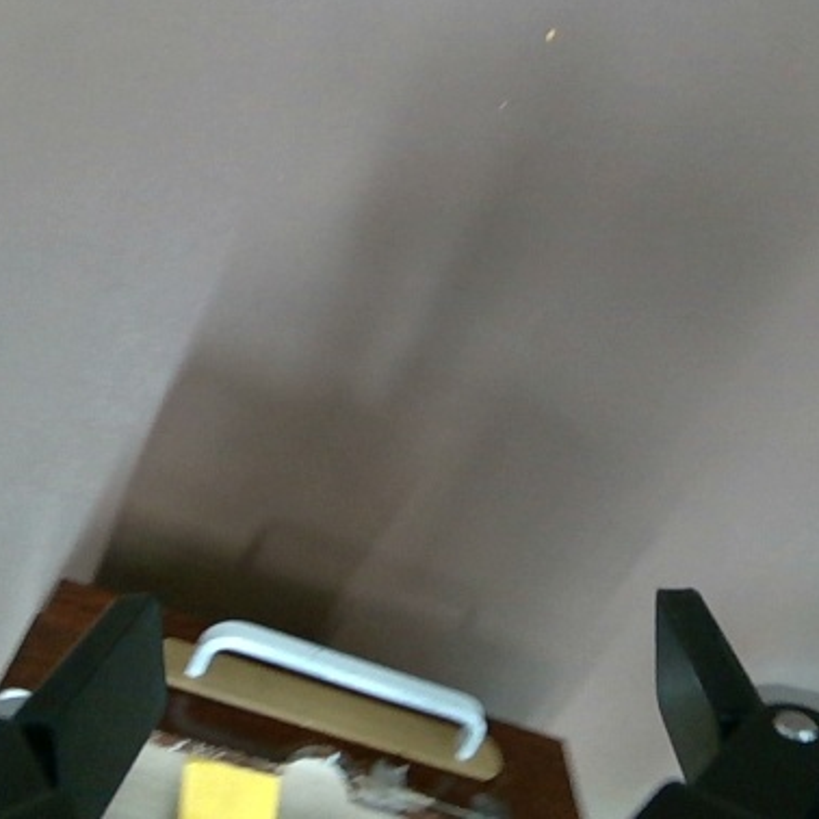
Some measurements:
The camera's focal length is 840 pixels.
What is the full left/right, up/down, forward/back move of the jaws toward the yellow block at 215,787?
left by 12 centimeters, down by 23 centimeters, forward by 25 centimeters

how far is the white handle away from the gripper tips
~31 centimeters

